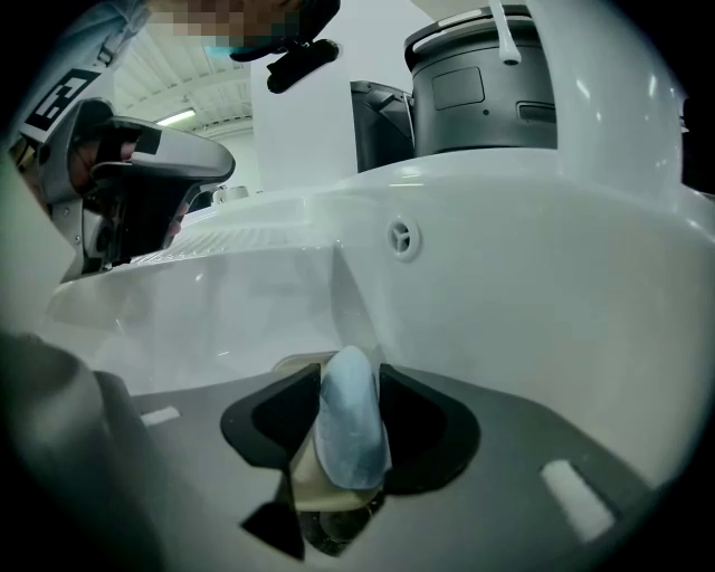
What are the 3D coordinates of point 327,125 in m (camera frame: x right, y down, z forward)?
(-0.065, -0.360, 0.303)

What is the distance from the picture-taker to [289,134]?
11.09 inches

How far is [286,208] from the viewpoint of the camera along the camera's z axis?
0.961ft

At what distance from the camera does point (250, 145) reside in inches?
97.34

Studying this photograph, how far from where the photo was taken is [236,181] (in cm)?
266.7

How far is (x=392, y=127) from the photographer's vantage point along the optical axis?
608 mm

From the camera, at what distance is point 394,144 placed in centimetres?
64.7

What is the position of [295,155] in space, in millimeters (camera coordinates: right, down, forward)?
(-133, -278, 308)

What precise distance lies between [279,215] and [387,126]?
2.342 ft

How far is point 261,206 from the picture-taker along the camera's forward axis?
0.899 ft

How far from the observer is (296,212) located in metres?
0.301

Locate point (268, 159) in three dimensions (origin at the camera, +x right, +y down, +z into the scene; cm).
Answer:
(-18.5, -26.1, 28.8)

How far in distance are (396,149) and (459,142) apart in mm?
409

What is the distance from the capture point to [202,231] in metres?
0.232
